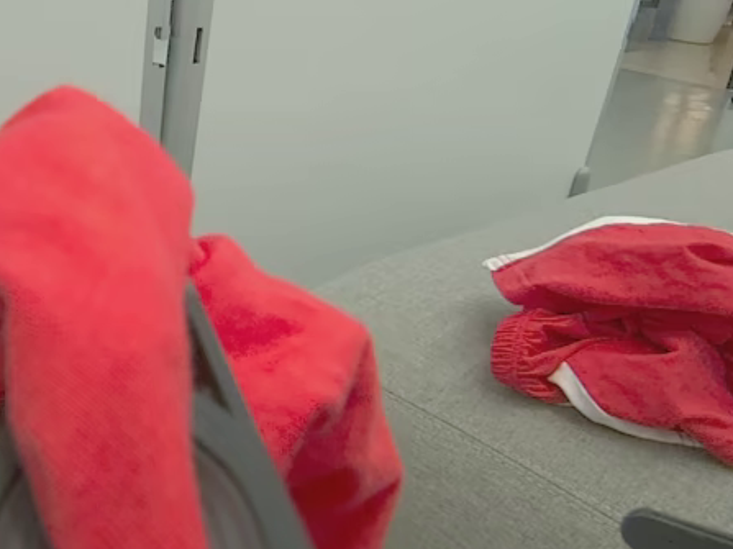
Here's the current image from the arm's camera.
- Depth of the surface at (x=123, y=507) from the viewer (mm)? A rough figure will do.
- 67 millimeters
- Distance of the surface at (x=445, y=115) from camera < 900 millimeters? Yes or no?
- No
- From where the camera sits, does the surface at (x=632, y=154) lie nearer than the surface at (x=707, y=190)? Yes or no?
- No
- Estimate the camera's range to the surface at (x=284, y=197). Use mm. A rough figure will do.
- 964 millimeters
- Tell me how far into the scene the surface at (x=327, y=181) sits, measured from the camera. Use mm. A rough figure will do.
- 1012 millimeters
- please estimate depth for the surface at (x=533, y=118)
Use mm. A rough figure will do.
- 1359 millimeters
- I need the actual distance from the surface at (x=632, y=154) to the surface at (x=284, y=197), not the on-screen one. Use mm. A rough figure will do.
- 2417 millimeters
